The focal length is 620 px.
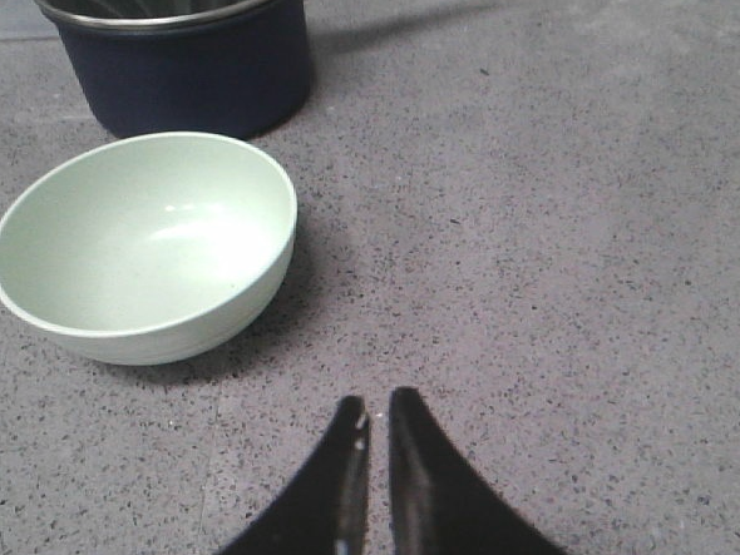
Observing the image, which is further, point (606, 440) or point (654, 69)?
point (654, 69)

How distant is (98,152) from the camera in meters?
0.321

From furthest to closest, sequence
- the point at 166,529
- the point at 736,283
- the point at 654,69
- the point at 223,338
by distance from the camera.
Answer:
the point at 654,69 > the point at 736,283 > the point at 223,338 > the point at 166,529

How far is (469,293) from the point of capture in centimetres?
31.9

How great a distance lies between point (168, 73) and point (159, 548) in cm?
26.2

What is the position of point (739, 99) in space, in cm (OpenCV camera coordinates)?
(26.0, -12.5, 43.5)

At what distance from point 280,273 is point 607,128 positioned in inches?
10.39

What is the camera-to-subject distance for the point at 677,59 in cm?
47.6

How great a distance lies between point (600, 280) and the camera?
0.323 meters

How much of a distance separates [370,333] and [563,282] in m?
0.106

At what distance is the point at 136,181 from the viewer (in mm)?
335

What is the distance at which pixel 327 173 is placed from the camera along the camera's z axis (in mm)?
392

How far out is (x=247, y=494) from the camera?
0.250m

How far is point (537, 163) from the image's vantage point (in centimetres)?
39.2

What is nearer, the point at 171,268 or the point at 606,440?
the point at 606,440

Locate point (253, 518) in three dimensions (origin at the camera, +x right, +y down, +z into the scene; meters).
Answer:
(-0.045, 0.094, 0.243)

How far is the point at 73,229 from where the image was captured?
0.319m

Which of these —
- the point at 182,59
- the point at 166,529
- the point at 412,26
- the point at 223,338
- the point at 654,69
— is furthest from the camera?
the point at 412,26

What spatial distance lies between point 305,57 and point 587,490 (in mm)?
330

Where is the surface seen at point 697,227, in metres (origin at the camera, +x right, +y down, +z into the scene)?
(0.184, -0.028, 0.348)

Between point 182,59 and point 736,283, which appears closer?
point 736,283

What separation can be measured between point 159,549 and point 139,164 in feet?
0.635

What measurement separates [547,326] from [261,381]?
140 millimetres
